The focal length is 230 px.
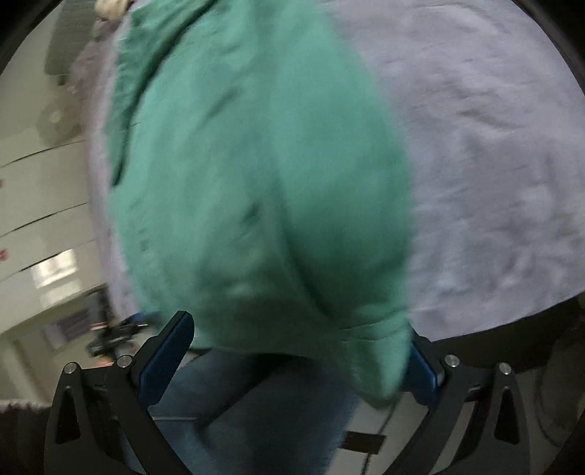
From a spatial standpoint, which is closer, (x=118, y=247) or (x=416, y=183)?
(x=416, y=183)

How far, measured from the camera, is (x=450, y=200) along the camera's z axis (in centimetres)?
9.3

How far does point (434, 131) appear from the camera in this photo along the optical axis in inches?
3.41

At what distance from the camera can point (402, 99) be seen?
0.090 metres

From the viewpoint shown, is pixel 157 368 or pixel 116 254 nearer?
pixel 157 368

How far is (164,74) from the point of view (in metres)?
0.170

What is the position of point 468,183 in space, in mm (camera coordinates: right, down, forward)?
(92, -33, 84)

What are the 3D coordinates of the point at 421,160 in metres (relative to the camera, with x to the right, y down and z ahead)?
(0.069, -0.046, 0.096)

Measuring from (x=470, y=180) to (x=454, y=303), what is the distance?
70mm

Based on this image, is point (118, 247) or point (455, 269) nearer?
point (455, 269)

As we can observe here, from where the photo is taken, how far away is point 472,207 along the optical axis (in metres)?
0.086

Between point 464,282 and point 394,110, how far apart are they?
103 millimetres

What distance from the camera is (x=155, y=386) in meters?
0.066

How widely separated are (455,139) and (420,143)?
0.067 ft

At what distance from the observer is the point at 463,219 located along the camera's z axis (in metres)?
0.092

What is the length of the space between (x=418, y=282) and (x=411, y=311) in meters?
0.021

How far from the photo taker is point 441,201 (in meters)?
0.096

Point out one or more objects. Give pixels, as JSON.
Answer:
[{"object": "garment", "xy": [256, 175]}]
